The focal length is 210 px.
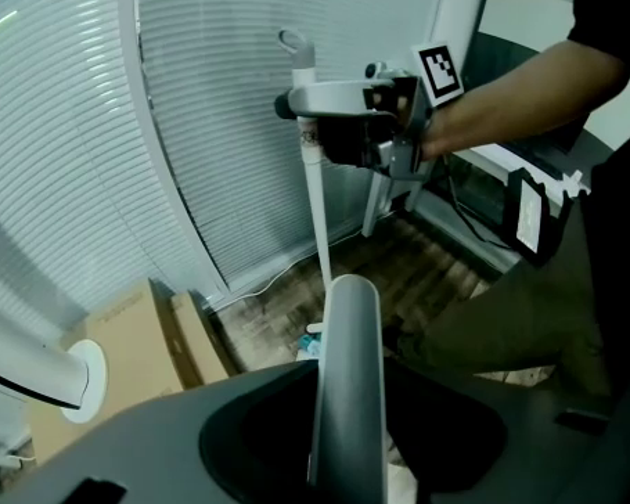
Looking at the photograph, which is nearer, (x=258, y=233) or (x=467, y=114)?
(x=467, y=114)

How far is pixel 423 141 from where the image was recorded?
206mm

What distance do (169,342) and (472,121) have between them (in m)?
0.781

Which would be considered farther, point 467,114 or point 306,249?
point 306,249

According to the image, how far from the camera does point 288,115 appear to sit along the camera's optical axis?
0.621ft

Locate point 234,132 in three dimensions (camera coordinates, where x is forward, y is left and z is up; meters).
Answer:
(0.565, 0.241, 0.347)

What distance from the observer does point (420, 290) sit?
1.028 m

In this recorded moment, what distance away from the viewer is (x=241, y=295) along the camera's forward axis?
103.1 cm

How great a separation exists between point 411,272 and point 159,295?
3.922ft

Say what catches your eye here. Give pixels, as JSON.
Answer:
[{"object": "grey tubular dustpan handle", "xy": [351, 414]}]

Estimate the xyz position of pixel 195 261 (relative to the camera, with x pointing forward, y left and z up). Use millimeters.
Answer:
(765, 454, -30)

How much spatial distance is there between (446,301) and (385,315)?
370mm

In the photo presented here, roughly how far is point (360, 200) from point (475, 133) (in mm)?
1068

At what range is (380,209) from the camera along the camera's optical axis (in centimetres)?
137.3

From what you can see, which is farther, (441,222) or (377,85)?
(441,222)

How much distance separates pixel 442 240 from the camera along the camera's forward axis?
1.259 m

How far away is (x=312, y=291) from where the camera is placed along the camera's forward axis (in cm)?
104.5

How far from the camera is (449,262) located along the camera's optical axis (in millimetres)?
1137
